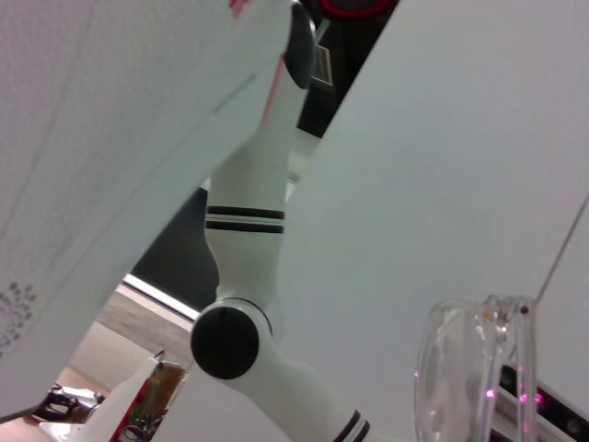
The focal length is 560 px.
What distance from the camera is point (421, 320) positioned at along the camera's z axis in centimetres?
71.2

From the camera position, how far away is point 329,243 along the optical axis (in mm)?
748

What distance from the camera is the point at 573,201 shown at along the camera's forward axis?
0.72 metres

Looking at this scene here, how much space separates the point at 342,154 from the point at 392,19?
0.713 ft

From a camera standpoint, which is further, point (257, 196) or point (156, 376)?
point (156, 376)

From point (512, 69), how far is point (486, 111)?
7.0cm

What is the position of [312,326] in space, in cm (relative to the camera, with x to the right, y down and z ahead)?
(1.5, 13.6, 72.6)

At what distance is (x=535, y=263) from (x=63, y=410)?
81.43 inches

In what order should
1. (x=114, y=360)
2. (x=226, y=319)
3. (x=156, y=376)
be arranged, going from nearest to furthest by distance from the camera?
(x=226, y=319) → (x=156, y=376) → (x=114, y=360)

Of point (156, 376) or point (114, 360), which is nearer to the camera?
point (156, 376)

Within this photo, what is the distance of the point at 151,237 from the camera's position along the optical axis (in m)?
0.30

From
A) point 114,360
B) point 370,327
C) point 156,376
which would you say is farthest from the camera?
point 114,360

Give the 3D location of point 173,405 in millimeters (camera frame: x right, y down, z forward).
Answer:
(-167, 241, 737)

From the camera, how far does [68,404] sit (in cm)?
226.0

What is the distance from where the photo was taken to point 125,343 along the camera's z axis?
3.25m

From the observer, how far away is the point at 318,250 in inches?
29.45

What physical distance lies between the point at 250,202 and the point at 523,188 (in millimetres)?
426

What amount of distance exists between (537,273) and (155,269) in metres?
3.27

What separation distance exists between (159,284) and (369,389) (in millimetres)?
3160

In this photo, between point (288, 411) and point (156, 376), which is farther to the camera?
point (156, 376)

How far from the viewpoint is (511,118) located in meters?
0.75

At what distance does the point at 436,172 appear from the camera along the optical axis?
2.463ft

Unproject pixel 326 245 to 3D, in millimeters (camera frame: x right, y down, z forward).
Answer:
(35, 31, 748)
